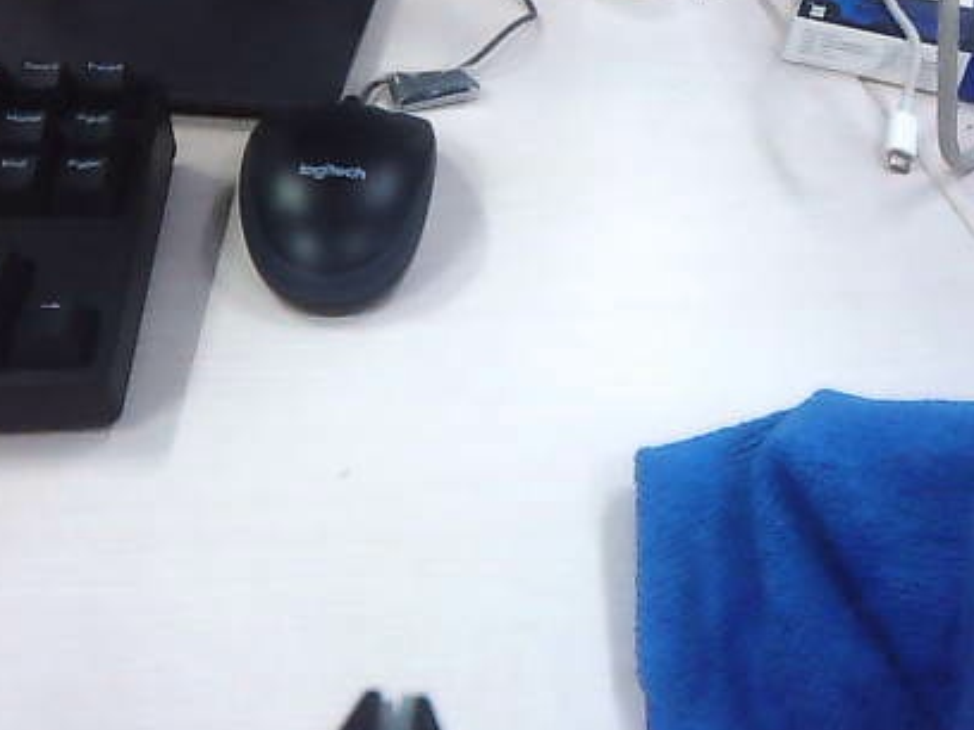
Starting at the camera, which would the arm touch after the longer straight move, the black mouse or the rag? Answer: the black mouse
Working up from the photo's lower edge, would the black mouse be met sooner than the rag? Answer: no
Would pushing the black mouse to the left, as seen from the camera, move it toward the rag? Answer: no
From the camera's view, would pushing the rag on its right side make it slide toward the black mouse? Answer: yes
